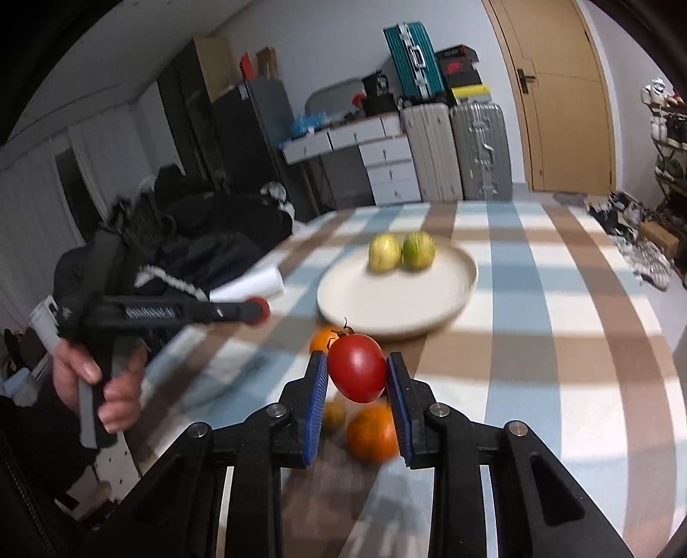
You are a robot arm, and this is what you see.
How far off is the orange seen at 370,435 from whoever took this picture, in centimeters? About 15.2 cm from the camera.
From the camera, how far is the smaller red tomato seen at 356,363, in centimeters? The depth is 11.6 cm.
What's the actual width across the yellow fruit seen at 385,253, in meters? That'd be about 0.044 m.
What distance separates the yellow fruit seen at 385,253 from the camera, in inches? Estimated at 13.5 in.
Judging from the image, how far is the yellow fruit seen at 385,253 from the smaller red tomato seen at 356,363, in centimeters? About 24.7 cm, straight-line.
